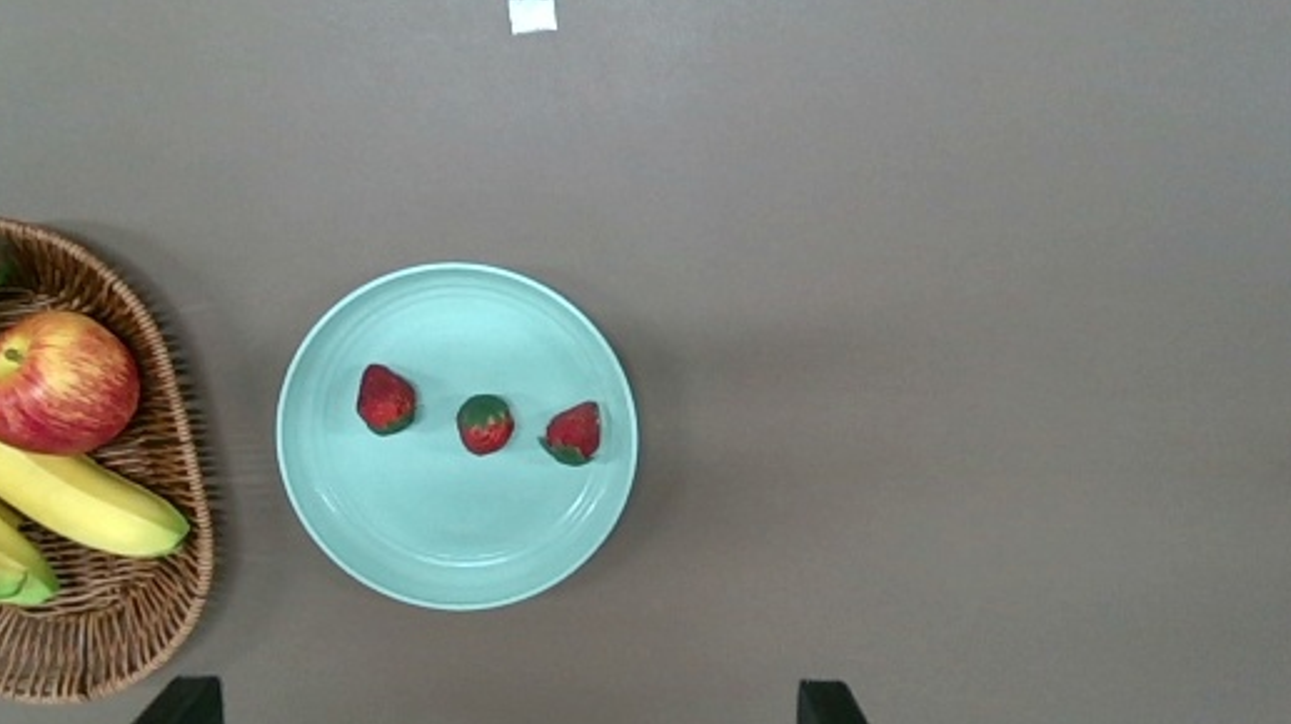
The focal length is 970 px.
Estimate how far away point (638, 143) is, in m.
0.527
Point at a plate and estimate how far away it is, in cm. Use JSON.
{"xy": [443, 530], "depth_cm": 56.3}
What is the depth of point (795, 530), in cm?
56.7
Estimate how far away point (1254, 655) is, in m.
0.579
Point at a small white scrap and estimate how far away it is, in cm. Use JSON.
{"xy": [533, 1], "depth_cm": 51.4}
